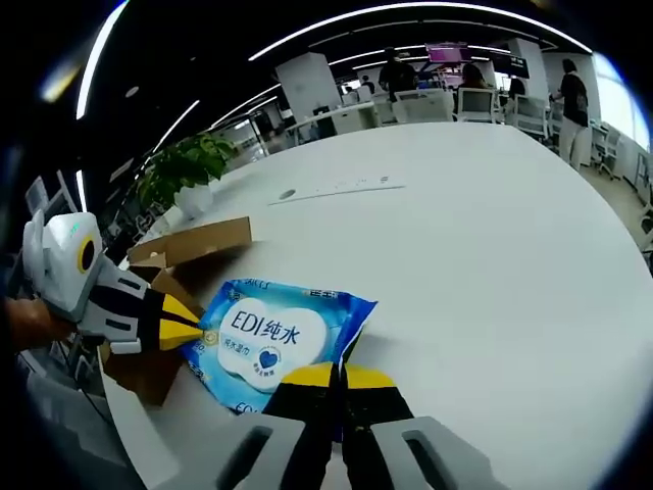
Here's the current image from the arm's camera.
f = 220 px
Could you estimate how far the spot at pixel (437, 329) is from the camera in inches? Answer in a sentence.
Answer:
The spot at pixel (437, 329) has a depth from the camera of 5.9 inches.
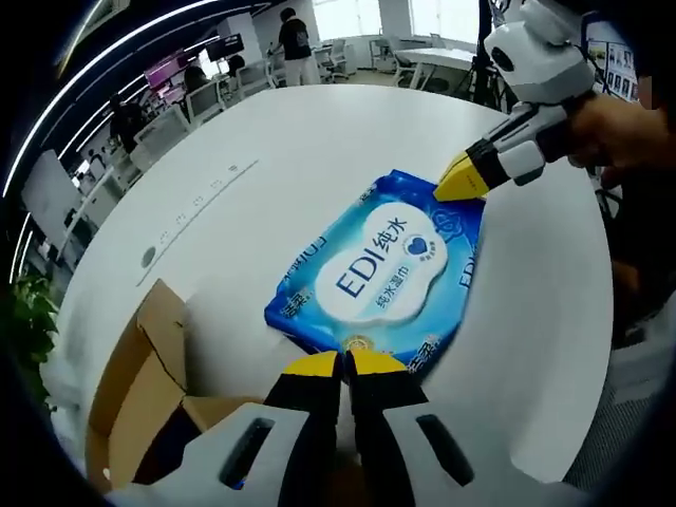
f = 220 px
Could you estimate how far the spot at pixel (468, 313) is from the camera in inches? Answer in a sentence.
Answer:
The spot at pixel (468, 313) has a depth from the camera of 6.1 inches.
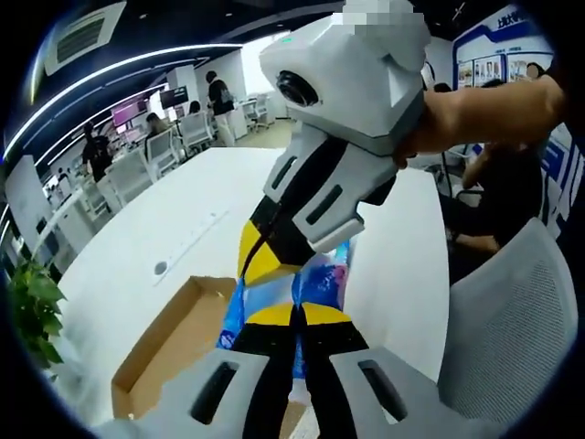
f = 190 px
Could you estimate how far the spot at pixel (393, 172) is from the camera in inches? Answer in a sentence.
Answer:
The spot at pixel (393, 172) has a depth from the camera of 3.3 inches.
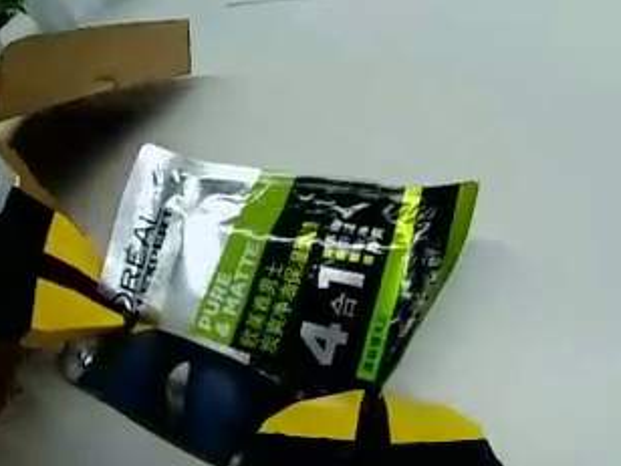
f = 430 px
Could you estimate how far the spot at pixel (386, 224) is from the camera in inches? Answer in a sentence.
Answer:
The spot at pixel (386, 224) has a depth from the camera of 5.8 inches.
